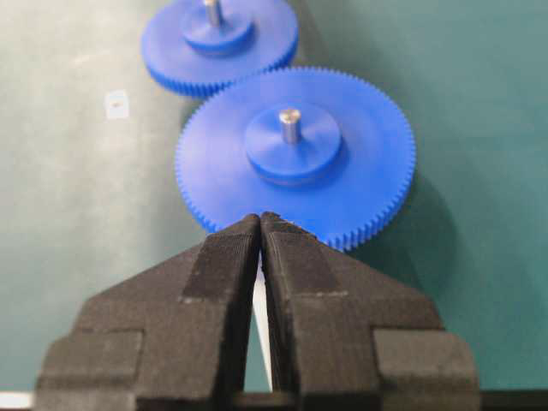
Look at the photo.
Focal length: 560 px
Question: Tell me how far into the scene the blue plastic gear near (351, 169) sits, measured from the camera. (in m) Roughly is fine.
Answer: approx. 0.33 m

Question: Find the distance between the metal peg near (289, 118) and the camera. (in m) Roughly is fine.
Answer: approx. 0.32 m

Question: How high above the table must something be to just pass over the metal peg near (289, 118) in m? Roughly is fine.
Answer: approx. 0.08 m

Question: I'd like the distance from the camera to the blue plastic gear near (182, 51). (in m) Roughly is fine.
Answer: approx. 0.41 m

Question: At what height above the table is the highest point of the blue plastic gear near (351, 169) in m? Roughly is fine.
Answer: approx. 0.06 m

